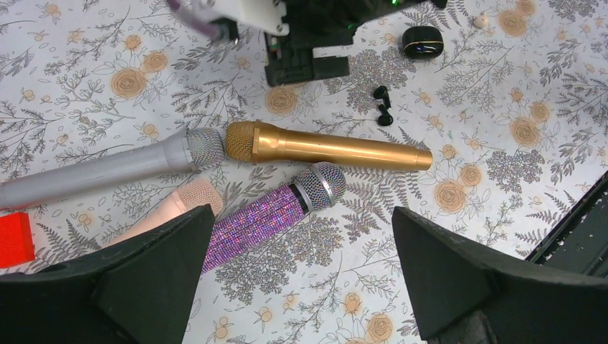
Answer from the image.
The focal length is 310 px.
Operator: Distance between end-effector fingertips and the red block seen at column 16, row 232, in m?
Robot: The gap from the gripper tips to the red block seen at column 16, row 232 is around 0.327 metres.
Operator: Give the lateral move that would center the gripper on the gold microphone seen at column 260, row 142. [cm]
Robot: The lateral move that lines the hand up with the gold microphone seen at column 260, row 142 is 4.4 centimetres to the left.
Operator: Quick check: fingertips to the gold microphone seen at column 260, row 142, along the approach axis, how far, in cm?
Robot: The fingertips would draw level with the gold microphone seen at column 260, row 142 after a forward move of 14.9 centimetres.
